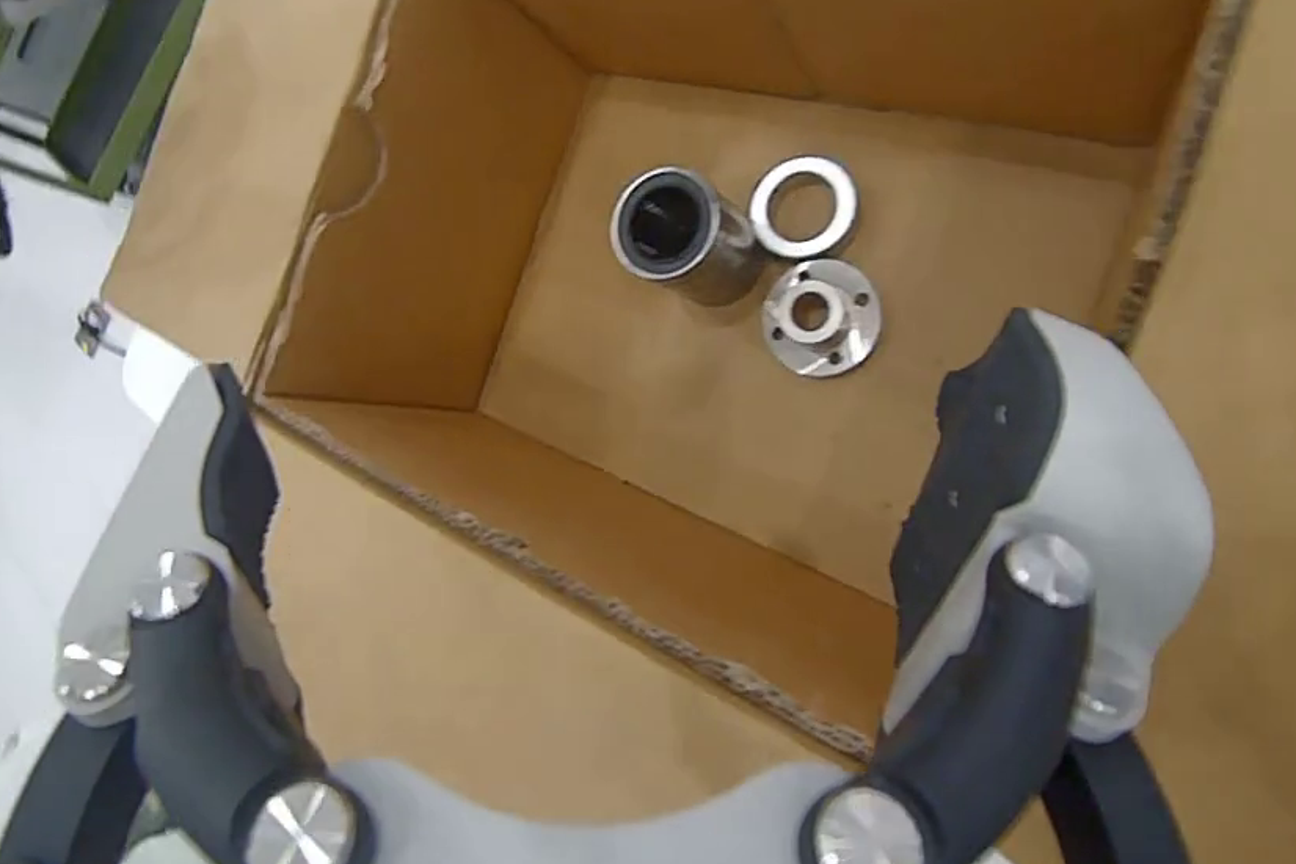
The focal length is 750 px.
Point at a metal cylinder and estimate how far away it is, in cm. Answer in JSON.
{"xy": [680, 234], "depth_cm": 34.6}
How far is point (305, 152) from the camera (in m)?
0.330
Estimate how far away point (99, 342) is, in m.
1.854
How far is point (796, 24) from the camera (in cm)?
31.1
